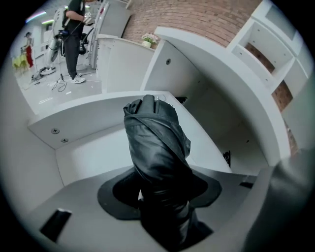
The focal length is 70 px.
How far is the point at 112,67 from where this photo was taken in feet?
1.53
